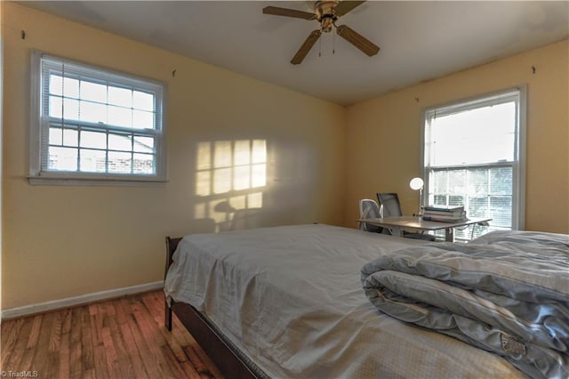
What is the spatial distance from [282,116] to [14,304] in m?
3.39

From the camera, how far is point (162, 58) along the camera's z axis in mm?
2828

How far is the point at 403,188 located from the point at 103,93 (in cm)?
377

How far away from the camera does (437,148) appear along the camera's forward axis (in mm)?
3455

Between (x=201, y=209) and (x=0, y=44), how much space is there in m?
2.11

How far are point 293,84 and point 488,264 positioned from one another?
354cm

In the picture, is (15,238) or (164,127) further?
(164,127)

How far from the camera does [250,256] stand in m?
1.33

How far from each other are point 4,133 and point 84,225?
36.6 inches

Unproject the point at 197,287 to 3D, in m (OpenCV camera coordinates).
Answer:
(-0.51, 0.58, 1.54)

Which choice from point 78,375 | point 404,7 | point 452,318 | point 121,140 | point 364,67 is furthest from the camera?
point 364,67

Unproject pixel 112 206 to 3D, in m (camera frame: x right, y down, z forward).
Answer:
(-1.67, 0.17, 2.55)

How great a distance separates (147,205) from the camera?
2.73 metres

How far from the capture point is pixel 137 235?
8.80 feet

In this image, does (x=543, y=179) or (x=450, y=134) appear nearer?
(x=543, y=179)

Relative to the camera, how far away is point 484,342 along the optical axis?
0.57 meters

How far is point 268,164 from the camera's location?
12.0 ft

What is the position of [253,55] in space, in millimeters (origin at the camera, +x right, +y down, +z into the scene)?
(-340, -1485, 2928)

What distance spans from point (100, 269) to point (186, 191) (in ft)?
3.54

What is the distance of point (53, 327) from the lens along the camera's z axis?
198cm

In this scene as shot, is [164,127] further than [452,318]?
Yes

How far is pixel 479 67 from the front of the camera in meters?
3.06

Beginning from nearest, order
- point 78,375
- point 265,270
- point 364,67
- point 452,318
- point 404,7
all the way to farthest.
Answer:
point 452,318 < point 265,270 < point 78,375 < point 404,7 < point 364,67
